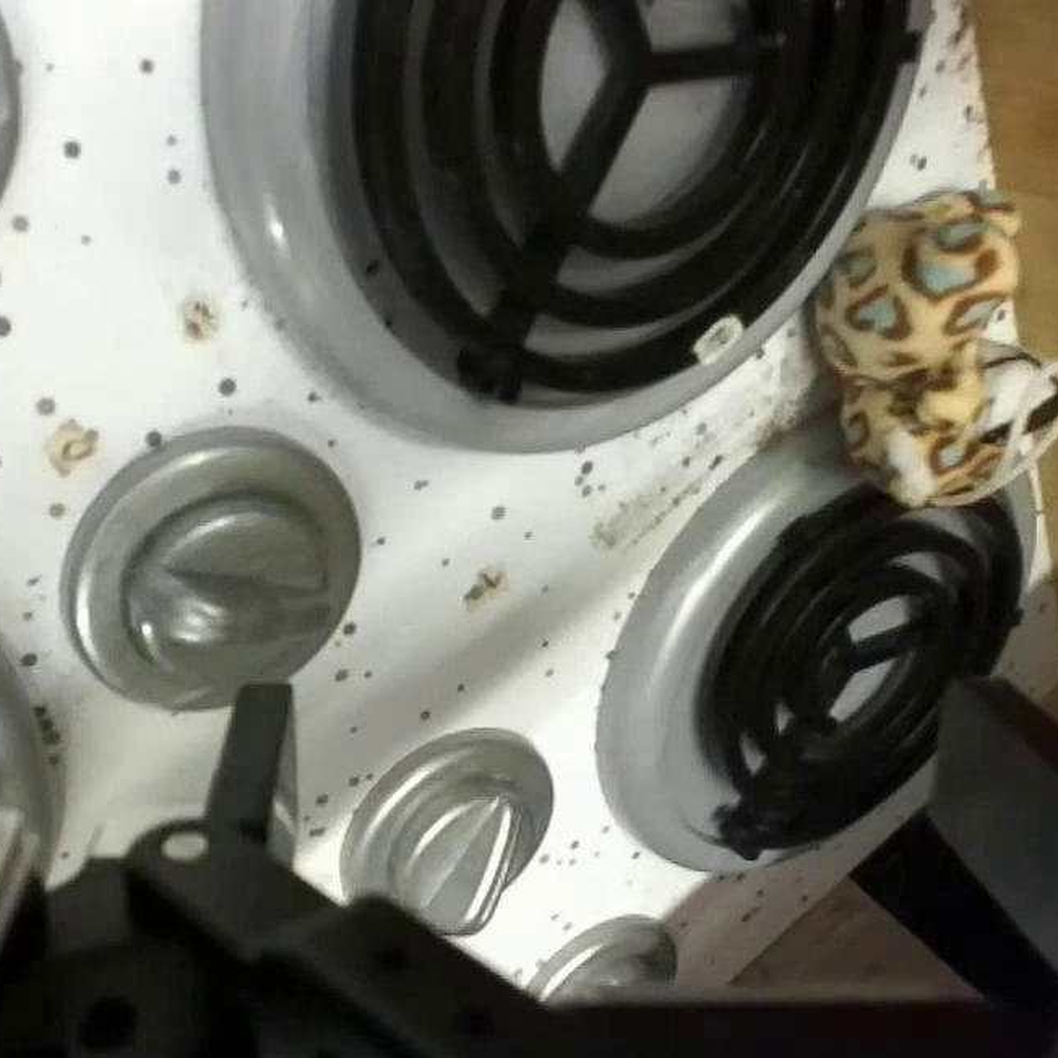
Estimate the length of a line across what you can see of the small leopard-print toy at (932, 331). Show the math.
Real size ≈ 6.0 cm
Edge pixels: (883, 210), (997, 491)
Size in the image = √((997 - 883)² + (491 - 210)²) = 303 px
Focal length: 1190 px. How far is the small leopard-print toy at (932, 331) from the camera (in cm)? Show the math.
Depth = focal length × real size / size in the image = 1190 × 6.0 / 303 = 23.6 cm
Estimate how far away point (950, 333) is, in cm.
21.3
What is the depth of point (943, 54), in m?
0.228
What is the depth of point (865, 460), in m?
0.238
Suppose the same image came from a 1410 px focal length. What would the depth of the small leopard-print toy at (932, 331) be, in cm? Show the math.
Depth = focal length × real size / size in the image = 1410 × 6.0 / 303 = 27.9 cm
